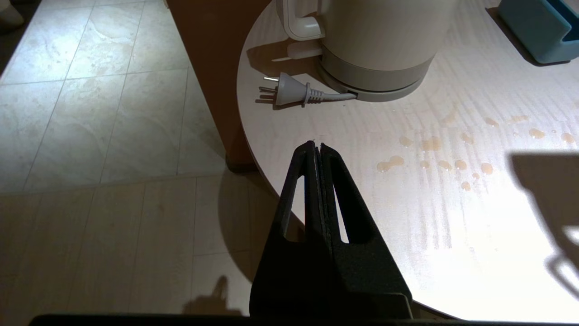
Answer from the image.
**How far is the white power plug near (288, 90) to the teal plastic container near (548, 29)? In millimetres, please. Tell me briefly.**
319 millimetres or so.

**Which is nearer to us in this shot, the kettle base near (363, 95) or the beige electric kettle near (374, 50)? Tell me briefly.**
The beige electric kettle is nearer.

